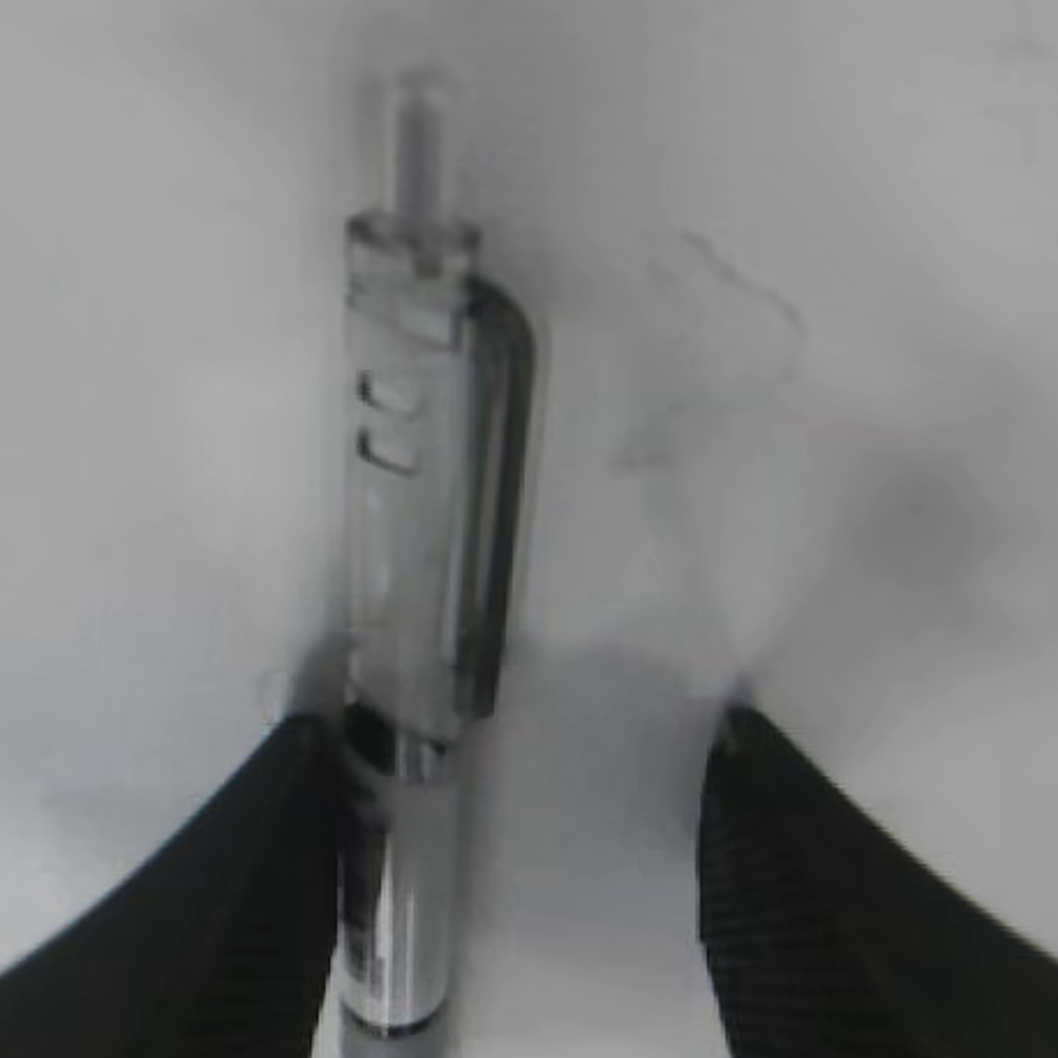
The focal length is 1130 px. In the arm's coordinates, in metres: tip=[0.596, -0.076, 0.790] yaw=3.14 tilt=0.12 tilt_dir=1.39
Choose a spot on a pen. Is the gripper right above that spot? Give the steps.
Pen: at (421, 673)
Where the gripper would land: (512, 748)
Gap right in the picture ≈ -0.009 m
Gap up in the picture ≈ 0.017 m
Picture right, in the arm's axes = (cos(yaw), sin(yaw)) = (cos(3.14), sin(3.14)) = (-1.000, 0.002)
Picture up, in the arm's axes = (-sin(yaw), cos(yaw)) = (-0.002, -1.000)
Move = gap right × picture right + gap up × picture up = -0.009 × (-1.000, 0.002) + 0.017 × (-0.002, -1.000) = (0.009, -0.017) m
New position = tip + move = (0.596, -0.076) + (0.009, -0.017) = (0.605, -0.093) m
Length of the move = √(0.009² + (-0.017)²) = 0.019 m
Lined up (within 0.02 m)? 0.019 < 0.02, so yes
